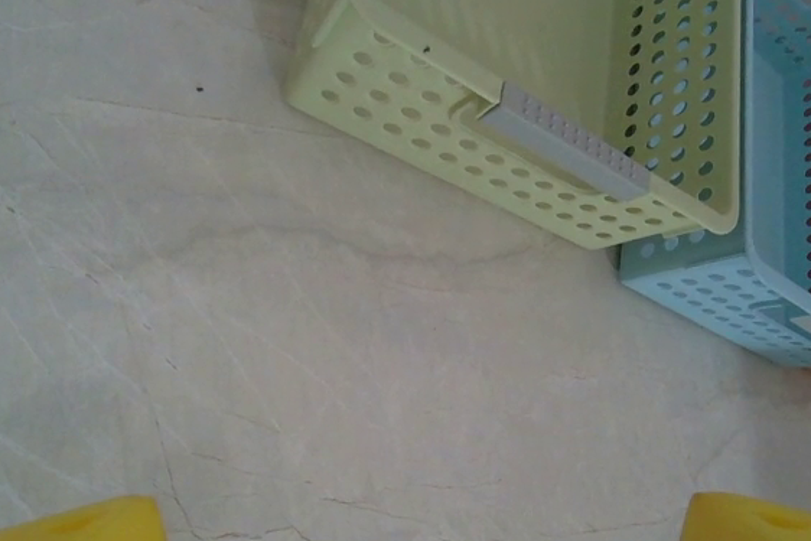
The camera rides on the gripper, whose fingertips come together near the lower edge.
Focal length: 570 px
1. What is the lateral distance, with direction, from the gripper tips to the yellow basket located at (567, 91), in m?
Roughly 0.090 m right.
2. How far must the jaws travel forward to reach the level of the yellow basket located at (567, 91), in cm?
Something like 29.3 cm.
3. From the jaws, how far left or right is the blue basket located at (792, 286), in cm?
Maybe 18.5 cm right.
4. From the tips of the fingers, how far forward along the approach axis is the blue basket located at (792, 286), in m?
0.187 m ahead.
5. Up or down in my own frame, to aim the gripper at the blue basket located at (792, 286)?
Go down.
